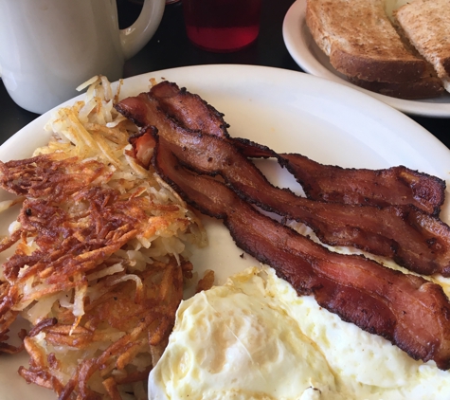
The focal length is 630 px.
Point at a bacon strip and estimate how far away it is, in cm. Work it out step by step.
Position in the image: (309, 169)
Endpoints: (150, 92), (440, 209)
Span in the image = √((440 − 150)² + (209 − 92)²) = 313 px
Physical span ≈ 17.5 cm
Distance from the camera = focal length × physical span ÷ span in the image = 630 × 17.5 ÷ 313 = 35.2 cm
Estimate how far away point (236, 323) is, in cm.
29.8
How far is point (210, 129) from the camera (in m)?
0.37
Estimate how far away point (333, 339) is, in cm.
30.2
